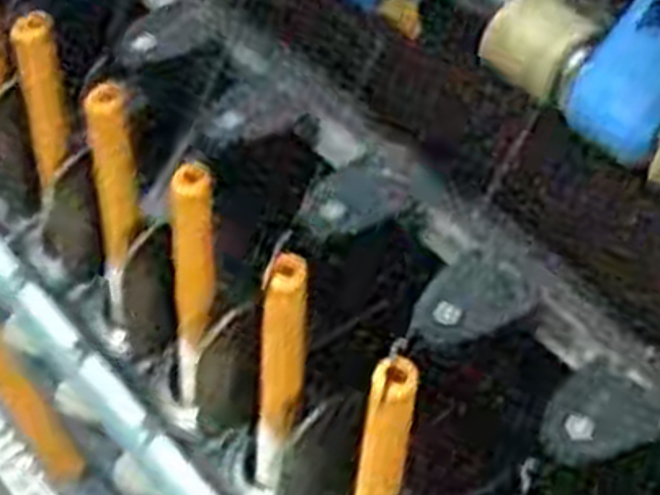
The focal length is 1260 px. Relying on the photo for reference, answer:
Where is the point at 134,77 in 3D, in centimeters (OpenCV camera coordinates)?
(-9.9, -8.6, 62.8)

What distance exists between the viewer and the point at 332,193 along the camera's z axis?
565mm

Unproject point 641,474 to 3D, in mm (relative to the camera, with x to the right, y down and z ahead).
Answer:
(119, 89, 522)

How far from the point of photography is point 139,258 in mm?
706

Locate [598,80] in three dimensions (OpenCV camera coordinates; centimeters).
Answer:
(8.1, -5.2, 40.9)

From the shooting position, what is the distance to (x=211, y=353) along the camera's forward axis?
66.9 centimetres

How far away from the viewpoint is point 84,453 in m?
0.864

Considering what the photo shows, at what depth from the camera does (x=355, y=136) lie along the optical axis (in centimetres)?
59.5

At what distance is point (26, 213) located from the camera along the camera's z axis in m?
0.778

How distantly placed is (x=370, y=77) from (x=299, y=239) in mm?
86

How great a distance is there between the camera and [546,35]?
0.412 metres

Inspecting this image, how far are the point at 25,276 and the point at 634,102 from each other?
1.574 ft

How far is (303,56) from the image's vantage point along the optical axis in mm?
596

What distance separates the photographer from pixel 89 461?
2.815 feet

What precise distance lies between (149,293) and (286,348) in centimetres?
14.4
